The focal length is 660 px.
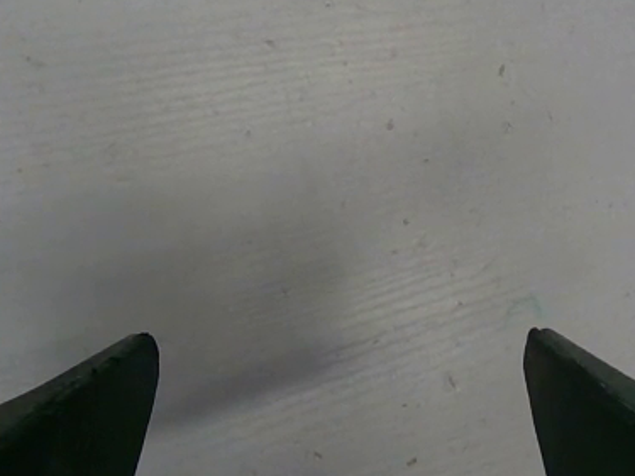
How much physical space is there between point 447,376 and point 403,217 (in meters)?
0.056

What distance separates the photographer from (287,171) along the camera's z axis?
19.9 cm

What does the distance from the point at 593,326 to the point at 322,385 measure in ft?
0.335

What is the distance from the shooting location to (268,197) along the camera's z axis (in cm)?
19.8

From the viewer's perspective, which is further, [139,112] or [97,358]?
[139,112]

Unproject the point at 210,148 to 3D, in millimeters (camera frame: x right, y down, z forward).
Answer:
(-30, -26, 192)

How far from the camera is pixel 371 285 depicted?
0.209 m

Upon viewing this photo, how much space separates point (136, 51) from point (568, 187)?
0.479 feet

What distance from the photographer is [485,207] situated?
0.709 ft

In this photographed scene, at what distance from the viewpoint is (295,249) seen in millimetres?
201

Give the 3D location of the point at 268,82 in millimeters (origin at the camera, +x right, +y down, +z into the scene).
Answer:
(-14, -46, 194)

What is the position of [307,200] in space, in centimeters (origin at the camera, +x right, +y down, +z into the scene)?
(-0.3, -1.1, 20.1)

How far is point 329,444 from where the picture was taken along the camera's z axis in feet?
0.690

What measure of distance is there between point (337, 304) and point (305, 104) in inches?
2.43

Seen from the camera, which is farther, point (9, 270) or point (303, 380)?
point (303, 380)

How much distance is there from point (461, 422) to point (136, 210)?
0.126m

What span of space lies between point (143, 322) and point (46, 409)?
9.0 cm

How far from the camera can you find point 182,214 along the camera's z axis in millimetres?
192

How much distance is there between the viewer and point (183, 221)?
193mm

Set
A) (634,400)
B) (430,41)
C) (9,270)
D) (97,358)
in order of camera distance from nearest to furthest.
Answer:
1. (634,400)
2. (97,358)
3. (9,270)
4. (430,41)

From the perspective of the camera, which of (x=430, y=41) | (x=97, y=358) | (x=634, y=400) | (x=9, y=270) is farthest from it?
(x=430, y=41)

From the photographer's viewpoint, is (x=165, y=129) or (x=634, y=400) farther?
(x=165, y=129)

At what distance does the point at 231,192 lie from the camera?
0.640 feet
